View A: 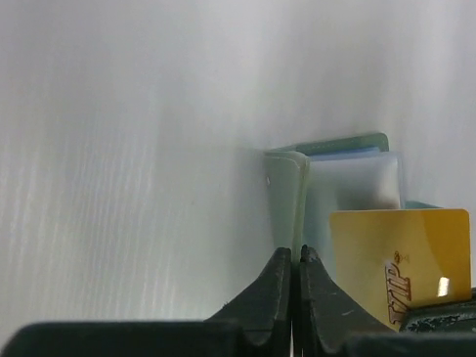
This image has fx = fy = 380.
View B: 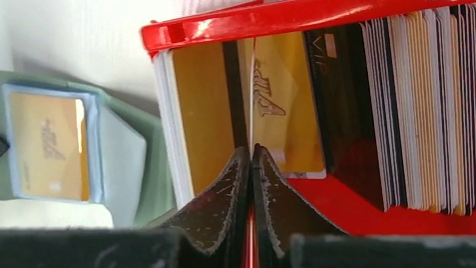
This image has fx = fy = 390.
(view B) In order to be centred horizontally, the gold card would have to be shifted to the right.
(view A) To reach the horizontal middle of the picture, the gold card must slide left.
